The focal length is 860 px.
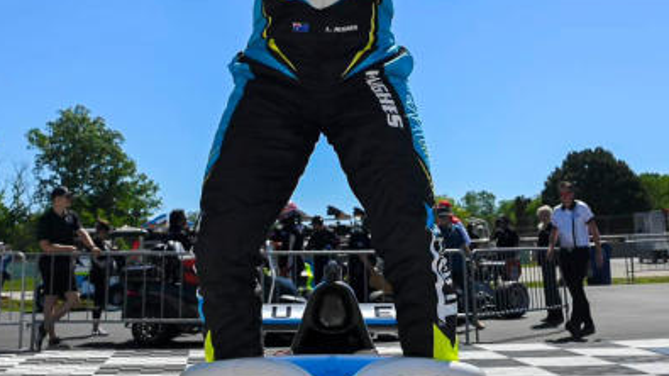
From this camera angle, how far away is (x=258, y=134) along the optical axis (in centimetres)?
232

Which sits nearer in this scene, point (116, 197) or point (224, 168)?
point (224, 168)

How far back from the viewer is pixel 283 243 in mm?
11755

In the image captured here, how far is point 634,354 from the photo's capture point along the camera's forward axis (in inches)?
312

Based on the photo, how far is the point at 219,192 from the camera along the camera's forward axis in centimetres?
229

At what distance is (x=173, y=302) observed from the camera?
1044 centimetres

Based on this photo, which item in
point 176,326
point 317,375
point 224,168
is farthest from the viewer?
point 176,326

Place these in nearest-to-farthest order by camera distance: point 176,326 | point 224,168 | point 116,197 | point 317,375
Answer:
point 317,375
point 224,168
point 176,326
point 116,197

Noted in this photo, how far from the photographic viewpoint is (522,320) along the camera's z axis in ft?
43.3

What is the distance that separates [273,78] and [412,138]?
418 millimetres

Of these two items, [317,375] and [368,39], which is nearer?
[317,375]

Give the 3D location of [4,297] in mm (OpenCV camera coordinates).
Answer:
(-4408, 1419, 11829)

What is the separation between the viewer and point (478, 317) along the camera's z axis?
1143 centimetres

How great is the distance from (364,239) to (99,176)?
185 ft

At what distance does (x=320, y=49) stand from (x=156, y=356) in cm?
696

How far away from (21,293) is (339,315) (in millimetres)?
8495

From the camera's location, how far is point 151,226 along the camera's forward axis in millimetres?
12610

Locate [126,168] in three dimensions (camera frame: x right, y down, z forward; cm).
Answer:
(-1582, -163, 6598)

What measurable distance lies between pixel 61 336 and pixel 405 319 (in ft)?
34.4

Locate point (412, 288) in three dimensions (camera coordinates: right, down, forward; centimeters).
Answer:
(20, 26, 230)

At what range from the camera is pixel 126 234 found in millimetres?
15433

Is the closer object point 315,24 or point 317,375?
point 317,375

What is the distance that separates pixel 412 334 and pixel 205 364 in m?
0.78
